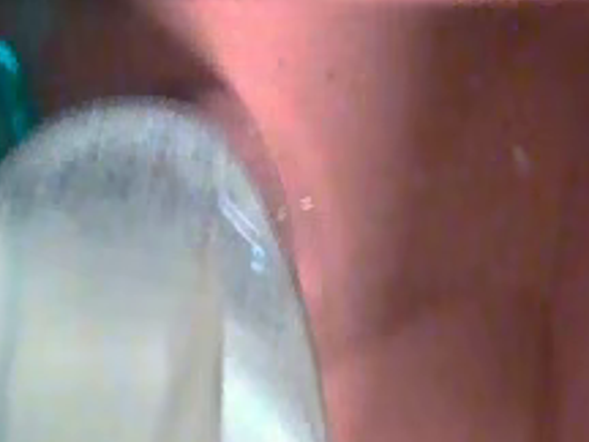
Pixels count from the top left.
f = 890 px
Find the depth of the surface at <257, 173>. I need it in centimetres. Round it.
Somewhere near 21 centimetres.

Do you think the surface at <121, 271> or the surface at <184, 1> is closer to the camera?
The closer one is the surface at <121, 271>.

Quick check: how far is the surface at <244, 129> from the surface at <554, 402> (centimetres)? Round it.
Around 10 centimetres, point to point.

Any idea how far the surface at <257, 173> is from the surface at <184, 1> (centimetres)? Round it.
Best guess: 4 centimetres.

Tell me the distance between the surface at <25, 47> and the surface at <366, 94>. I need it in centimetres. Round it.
Roughly 8 centimetres.

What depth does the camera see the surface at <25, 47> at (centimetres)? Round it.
The surface at <25, 47> sits about 20 centimetres away.

